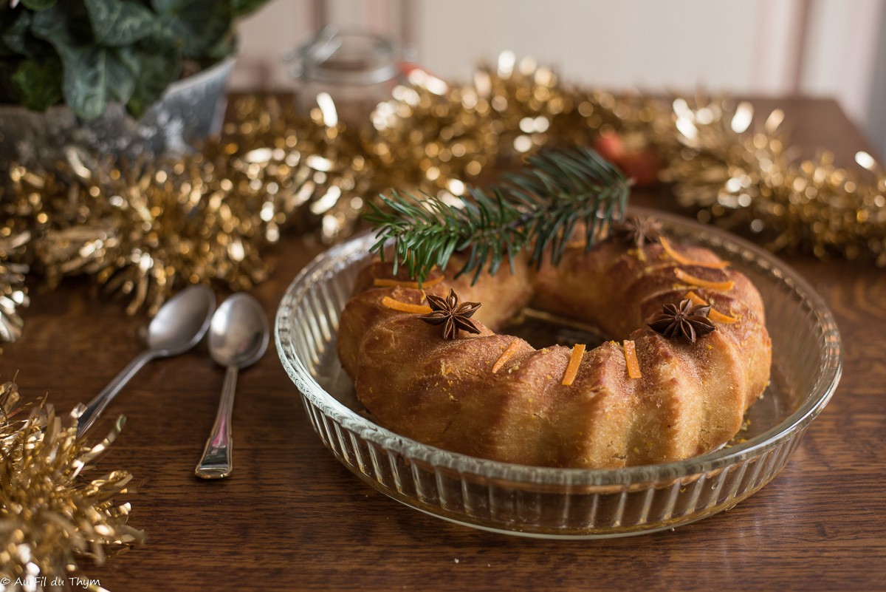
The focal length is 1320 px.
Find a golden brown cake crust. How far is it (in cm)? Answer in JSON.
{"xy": [532, 378], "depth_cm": 62.3}
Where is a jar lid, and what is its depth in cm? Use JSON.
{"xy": [346, 58], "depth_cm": 97.6}
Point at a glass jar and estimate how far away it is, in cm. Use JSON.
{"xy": [345, 74], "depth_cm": 93.1}
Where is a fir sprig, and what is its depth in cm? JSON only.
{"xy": [504, 215], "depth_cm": 71.8}
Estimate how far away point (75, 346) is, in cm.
76.0
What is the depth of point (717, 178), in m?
0.889
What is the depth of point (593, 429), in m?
0.614
